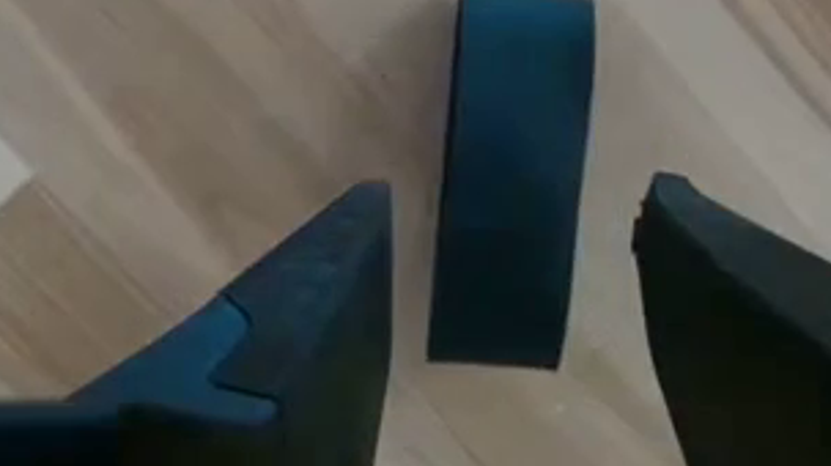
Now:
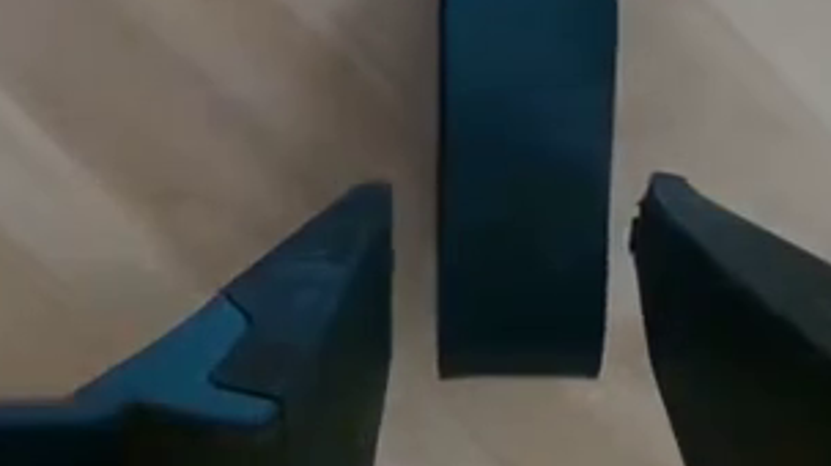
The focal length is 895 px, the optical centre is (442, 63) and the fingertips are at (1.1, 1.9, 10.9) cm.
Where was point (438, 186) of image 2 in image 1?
[441, 199]
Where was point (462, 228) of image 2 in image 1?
[455, 225]
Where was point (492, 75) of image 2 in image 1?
[491, 112]
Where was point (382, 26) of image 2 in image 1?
[404, 66]
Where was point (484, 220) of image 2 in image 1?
[473, 220]
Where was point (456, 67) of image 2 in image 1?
[463, 103]
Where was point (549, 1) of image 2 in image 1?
[541, 55]
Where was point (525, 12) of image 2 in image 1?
[519, 58]
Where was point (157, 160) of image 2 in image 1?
[208, 162]
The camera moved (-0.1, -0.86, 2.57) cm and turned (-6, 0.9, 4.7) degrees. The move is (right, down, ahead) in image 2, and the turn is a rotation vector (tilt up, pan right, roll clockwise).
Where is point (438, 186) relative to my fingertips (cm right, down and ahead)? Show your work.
In image 1: (441, 199)
Lens distortion: small
With the camera's turn undone = (441, 199) rotated by (6, -0.9, -4.7) degrees = (434, 105)
Shift in y = 105 - 186 = -81 px
Pixels from centre = 105 - 63 = 42 px
Depth = (focal length × move down - pixels from centre × move ahead) / shift = (895 × (-0.86) - 42 × 2.57) / (-81) = (-769.7 - 107.94) / (-81) = -877.64 / (-81) = 10.8 cm
Right of the camera = (x - centre x) × depth / focal length = (438 - 442) × 10.8 / 895 = 0.0 cm
Down from the camera = (y - centre y) × depth / focal length = (186 - 63) × 10.8 / 895 = 1.5 cm
From the fingertips = (right, down, depth) - fingertips = (0.0, 1.5, 10.8) - (1.1, 1.9, 10.9) = (-1.1, -0.4, -0.1) cm
Is that point where the fingertips would close? yes
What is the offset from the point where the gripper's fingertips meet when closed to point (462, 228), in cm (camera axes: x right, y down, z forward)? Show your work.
In image 1: (455, 225)
Lens distortion: small
With the camera's turn undone = (455, 225) rotated by (6, -0.9, -4.7) degrees = (450, 129)
Shift in y = 129 - 228 = -99 px
Pixels from centre = 129 - 63 = 66 px
Depth = (focal length × move down - pixels from centre × move ahead) / shift = (895 × (-0.86) - 66 × 2.57) / (-99) = (-769.7 - 169.62) / (-99) = -939.32 / (-99) = 9.5 cm
Right of the camera = (x - centre x) × depth / focal length = (462 - 442) × 9.5 / 895 = 0.2 cm
Down from the camera = (y - centre y) × depth / focal length = (228 - 63) × 9.5 / 895 = 1.8 cm
From the fingertips = (right, down, depth) - fingertips = (0.2, 1.8, 9.5) - (1.1, 1.9, 10.9) = (-0.9, -0.1, -1.4) cm
Is that point where the fingertips would close? yes
